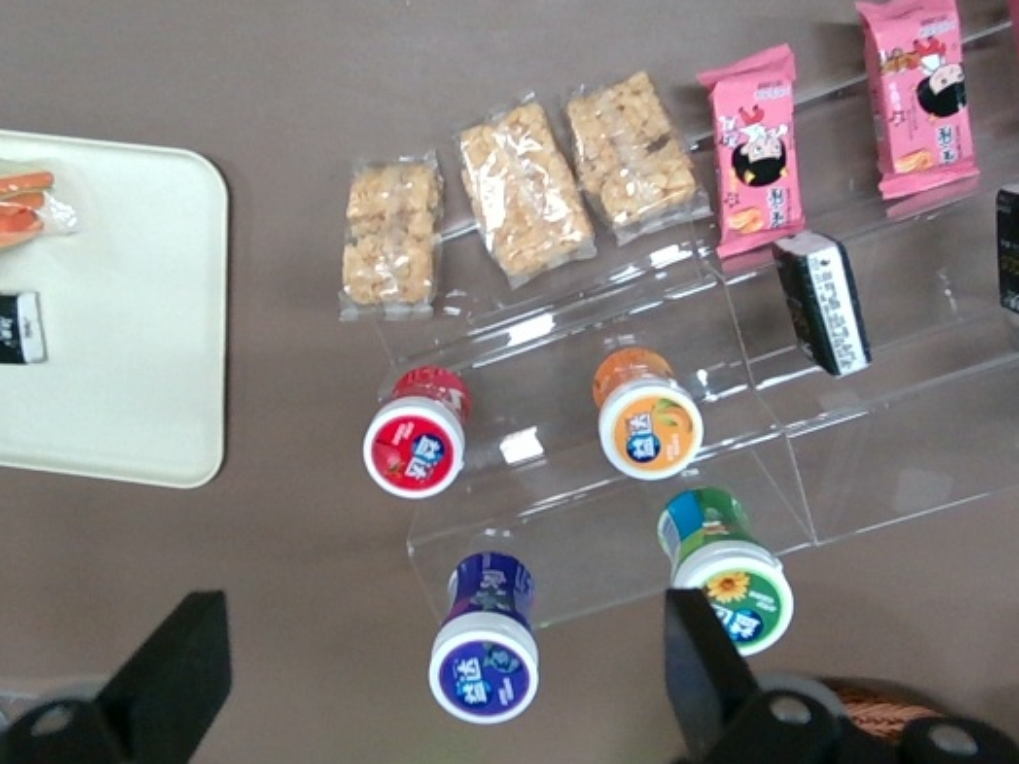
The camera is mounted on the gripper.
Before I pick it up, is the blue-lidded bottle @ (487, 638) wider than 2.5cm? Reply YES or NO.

YES.

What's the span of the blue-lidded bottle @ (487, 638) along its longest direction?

Roughly 9.2cm.

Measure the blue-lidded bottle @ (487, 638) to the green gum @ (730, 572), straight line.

Roughly 12.2cm.

